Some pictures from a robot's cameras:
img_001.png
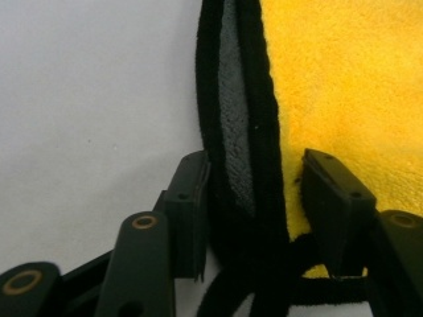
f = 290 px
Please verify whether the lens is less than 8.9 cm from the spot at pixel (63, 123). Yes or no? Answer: no
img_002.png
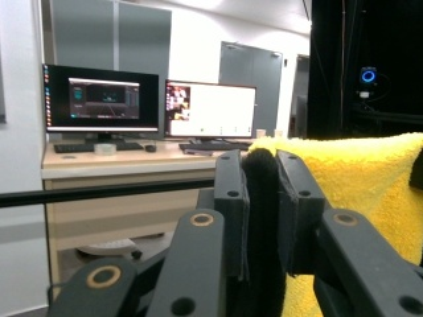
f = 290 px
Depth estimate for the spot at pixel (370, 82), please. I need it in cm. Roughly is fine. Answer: 142 cm
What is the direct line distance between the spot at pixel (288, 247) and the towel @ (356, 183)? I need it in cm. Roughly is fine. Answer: 7 cm
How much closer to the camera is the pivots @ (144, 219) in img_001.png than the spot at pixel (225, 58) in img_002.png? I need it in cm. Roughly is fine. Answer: 489 cm
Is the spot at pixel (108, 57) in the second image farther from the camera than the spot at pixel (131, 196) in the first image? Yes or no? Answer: yes
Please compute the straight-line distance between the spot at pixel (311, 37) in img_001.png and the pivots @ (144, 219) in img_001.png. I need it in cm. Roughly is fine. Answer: 9 cm
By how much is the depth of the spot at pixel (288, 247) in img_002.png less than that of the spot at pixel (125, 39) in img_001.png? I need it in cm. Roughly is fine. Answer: 5 cm
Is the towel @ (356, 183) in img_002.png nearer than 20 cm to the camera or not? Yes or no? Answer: yes
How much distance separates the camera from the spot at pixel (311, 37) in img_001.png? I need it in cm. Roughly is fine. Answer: 11 cm
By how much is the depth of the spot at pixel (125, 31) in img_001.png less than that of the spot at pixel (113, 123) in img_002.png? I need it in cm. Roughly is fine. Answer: 158 cm
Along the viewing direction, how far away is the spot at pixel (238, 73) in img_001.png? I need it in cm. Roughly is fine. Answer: 10 cm
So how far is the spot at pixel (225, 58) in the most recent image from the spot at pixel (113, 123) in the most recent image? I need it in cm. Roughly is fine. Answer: 368 cm
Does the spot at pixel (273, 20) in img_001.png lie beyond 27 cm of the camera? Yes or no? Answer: no
